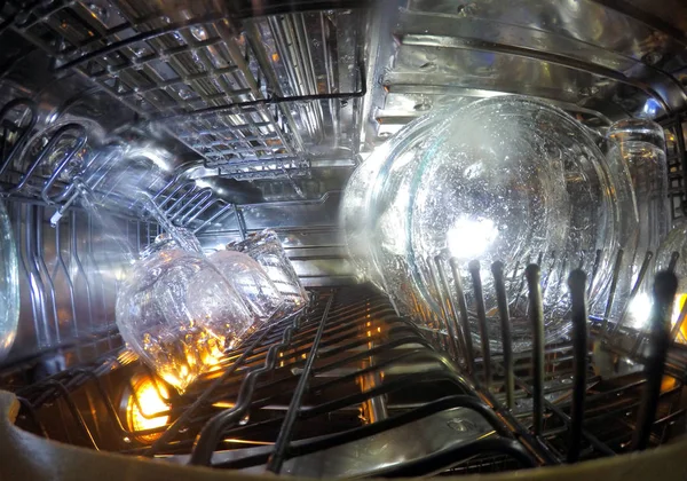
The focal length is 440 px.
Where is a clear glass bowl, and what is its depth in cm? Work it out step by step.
Position in the image: (491, 206)
Opposite edges: (345, 218), (631, 197)
Size in pixels = sqrt((631 - 345)**2 + (218 - 197)**2) = 287 px
Physical size ~ 19.3 cm
Distance = focal length * physical size / size in pixels = 440 * 19.3 / 287 = 29.6 cm
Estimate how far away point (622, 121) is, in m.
0.365
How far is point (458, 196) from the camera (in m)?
0.304
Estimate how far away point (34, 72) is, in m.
0.263
